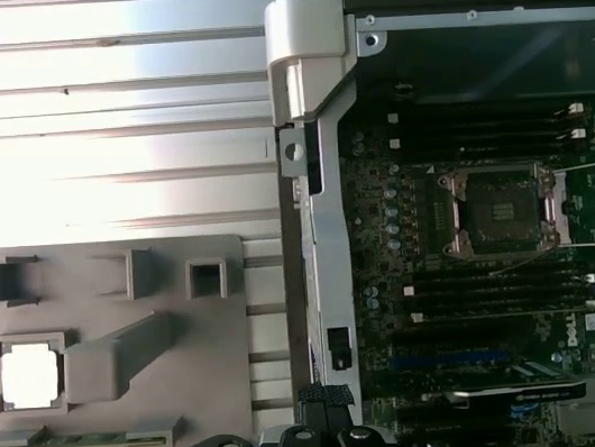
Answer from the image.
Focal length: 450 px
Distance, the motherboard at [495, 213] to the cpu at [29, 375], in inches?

15

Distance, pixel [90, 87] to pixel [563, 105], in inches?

16

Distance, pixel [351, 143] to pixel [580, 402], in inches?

11

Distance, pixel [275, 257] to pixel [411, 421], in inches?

7

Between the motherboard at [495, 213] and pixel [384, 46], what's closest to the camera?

pixel [384, 46]

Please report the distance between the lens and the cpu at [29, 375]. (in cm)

34

